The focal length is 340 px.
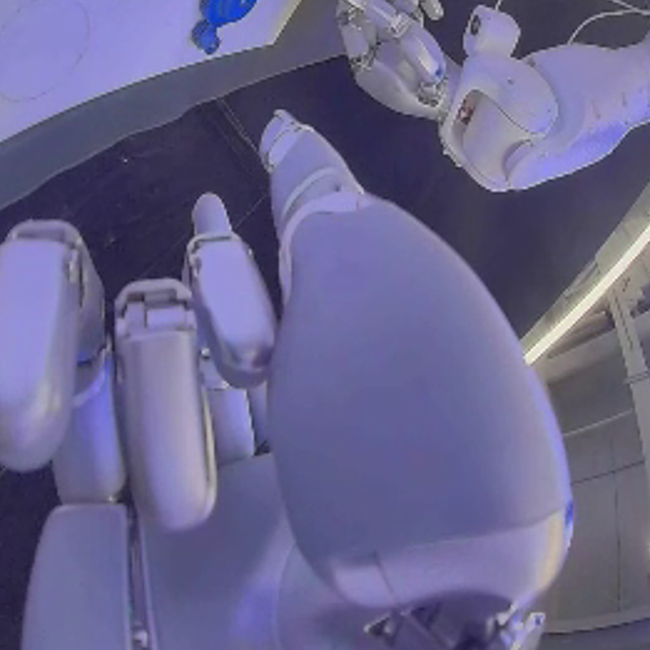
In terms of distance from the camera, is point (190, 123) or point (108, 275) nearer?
point (108, 275)

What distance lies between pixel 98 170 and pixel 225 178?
36.6 cm

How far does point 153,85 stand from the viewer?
248 millimetres

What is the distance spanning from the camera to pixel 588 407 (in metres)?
2.14

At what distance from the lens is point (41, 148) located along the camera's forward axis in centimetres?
18.2

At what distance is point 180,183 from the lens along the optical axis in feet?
2.71

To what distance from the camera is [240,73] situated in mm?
373

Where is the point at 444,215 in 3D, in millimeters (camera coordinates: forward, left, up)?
(1056, -399, 282)

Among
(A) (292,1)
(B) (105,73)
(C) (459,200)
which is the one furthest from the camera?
(C) (459,200)

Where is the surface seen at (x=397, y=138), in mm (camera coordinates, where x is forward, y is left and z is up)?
(949, -225, 450)

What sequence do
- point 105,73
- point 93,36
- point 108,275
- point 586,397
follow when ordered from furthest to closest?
point 586,397
point 108,275
point 105,73
point 93,36

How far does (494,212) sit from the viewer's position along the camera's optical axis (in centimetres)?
103.9

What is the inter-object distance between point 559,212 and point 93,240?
4.702 ft

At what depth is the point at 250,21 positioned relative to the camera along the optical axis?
285 mm

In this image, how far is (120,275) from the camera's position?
693mm

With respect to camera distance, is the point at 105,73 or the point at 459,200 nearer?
the point at 105,73

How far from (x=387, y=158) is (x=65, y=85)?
3.096 feet

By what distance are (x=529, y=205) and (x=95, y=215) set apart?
1306 mm

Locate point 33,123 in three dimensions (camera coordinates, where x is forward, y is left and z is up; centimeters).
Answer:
(15.7, 19.7, 10.0)

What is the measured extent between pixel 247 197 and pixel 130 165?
353 millimetres

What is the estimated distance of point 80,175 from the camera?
645 mm

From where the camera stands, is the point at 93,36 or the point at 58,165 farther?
the point at 58,165

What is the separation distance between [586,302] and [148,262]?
250.6cm
